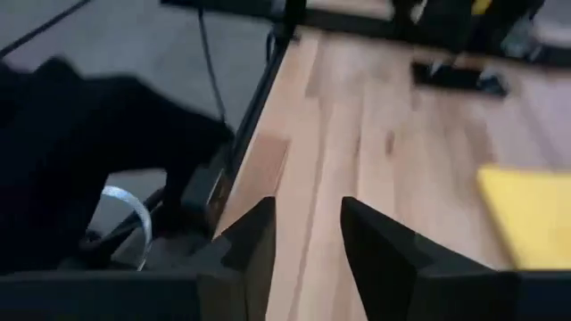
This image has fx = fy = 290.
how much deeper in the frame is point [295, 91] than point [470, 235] 13.7 centimeters.
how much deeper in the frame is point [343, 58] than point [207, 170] 23.4 centimeters.
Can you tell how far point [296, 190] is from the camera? 32.6 centimeters.
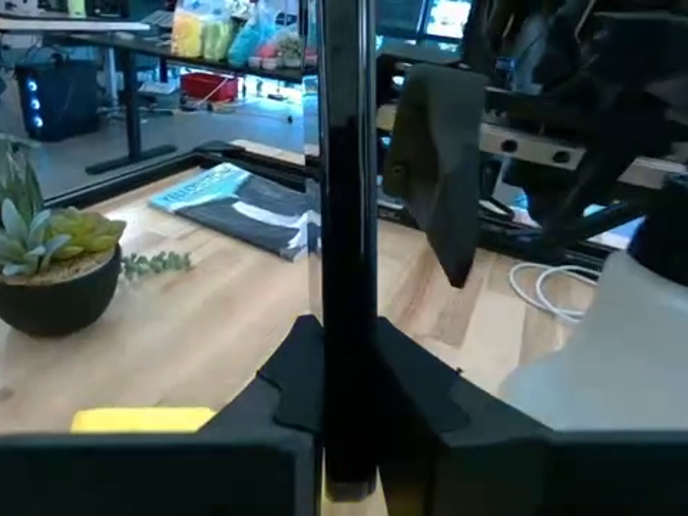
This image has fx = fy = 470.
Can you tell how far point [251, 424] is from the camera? 6.0 centimeters.
